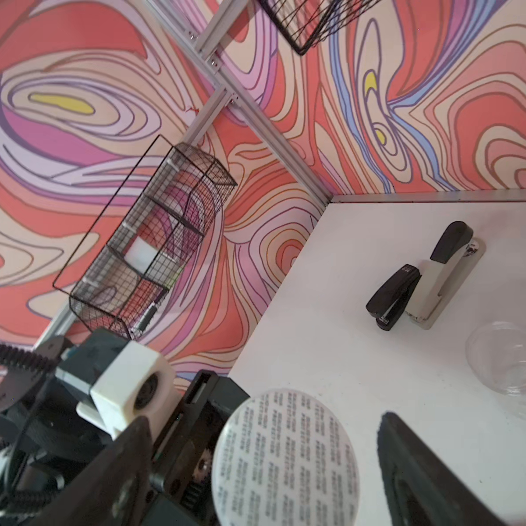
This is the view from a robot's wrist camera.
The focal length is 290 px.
For alignment with the stapler at (417, 293), the direction of travel is right.
The straight-line distance between the gripper tips and the round white printed disc is 1.8 cm.
The camera sees the stapler at (417, 293) at a depth of 44.2 cm.
